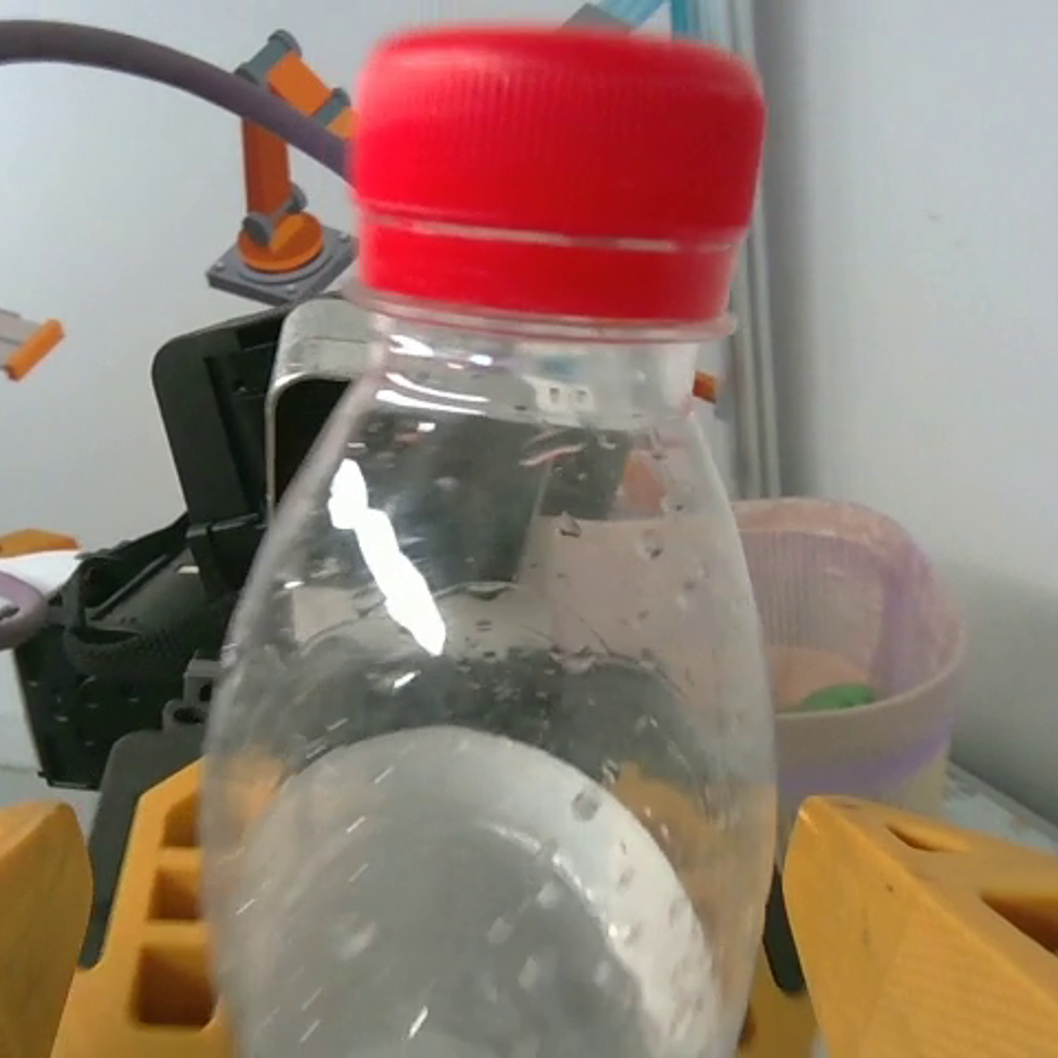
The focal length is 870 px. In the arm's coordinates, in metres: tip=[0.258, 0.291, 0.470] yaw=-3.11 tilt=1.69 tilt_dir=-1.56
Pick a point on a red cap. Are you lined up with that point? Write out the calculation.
Red cap: at (558, 166)
Going straight down, the gripper lands at: (437, 843)
Offset right in the image ≈ 0.021 m
Offset up in the image ≈ 0.000 m
Image right, in the arm's axes = (cos(yaw), sin(yaw)) = (cos(-3.11), sin(-3.11)) = (-1.000, -0.032)
Image up, in the arm's axes = (-sin(yaw), cos(yaw)) = (0.032, -1.000)
Move = offset right · image right + offset up · image up = 0.021 · (-1.000, -0.032) + 0.000 · (0.032, -1.000) = (-0.021, -0.001) m
New position = tip + move = (0.258, 0.291) + (-0.021, -0.001) = (0.237, 0.290) m
Length of the move = √((-0.021)² + (-0.001)²) = 0.021 m
Lined up (within 0.02 m)? 0.021 ≥ 0.02, so no
